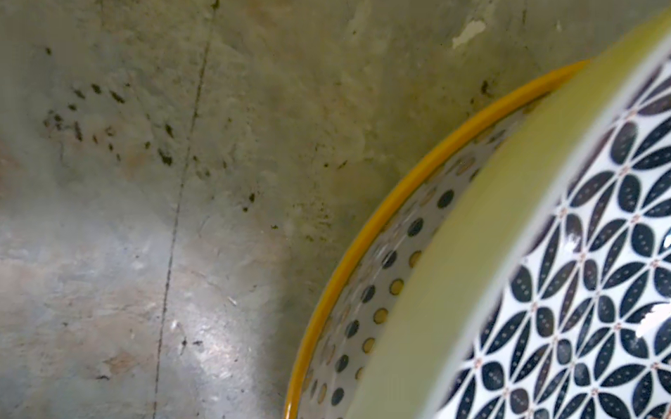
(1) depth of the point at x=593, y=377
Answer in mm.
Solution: 169 mm or so.
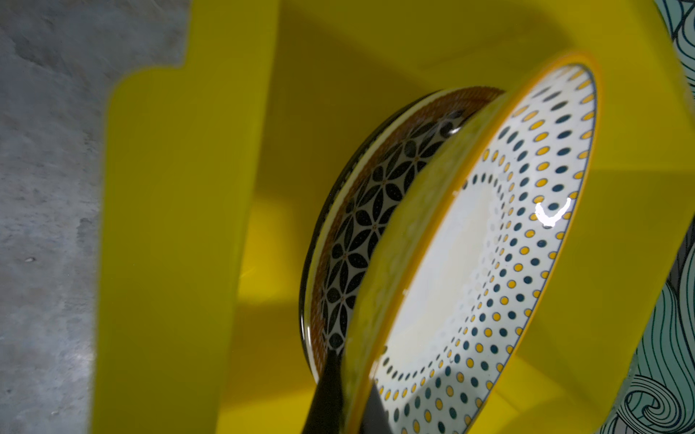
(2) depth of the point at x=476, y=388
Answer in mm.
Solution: 179 mm or so.
